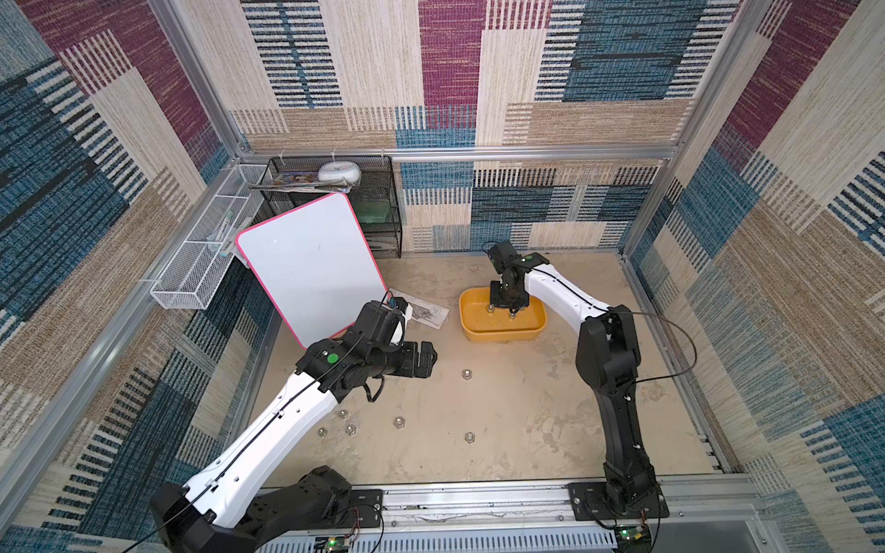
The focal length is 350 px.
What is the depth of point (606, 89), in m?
0.848
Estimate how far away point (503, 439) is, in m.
0.844
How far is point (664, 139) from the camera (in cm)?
95.6
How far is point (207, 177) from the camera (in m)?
0.848
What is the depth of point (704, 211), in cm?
89.2
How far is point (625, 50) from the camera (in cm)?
78.5
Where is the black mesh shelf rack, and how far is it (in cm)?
(289, 187), 80.7 cm
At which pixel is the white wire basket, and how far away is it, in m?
(187, 280), 0.714 m
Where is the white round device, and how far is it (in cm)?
(329, 171), 91.5 cm
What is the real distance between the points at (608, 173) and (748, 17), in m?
0.412
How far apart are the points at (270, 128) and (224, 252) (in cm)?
36.8
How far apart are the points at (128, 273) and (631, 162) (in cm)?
121.3
